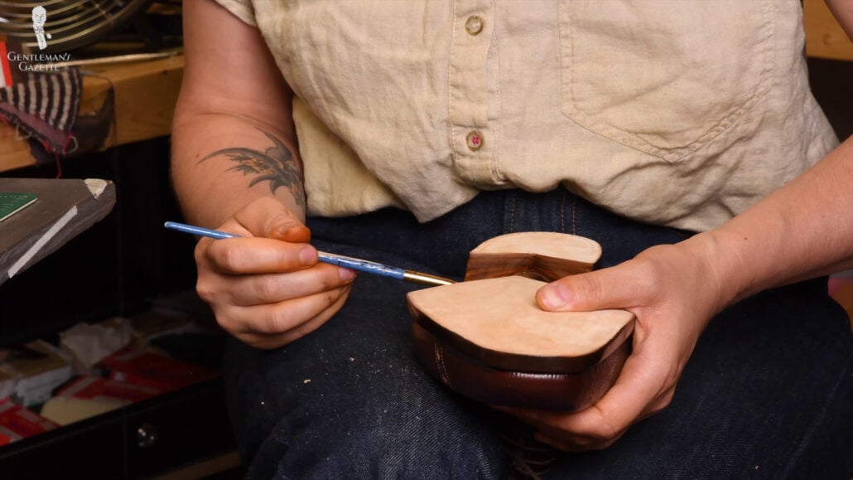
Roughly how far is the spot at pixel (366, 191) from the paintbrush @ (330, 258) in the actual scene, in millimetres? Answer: The distance is about 90 millimetres.
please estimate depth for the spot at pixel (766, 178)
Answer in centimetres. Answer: I'd say 80.8 centimetres.
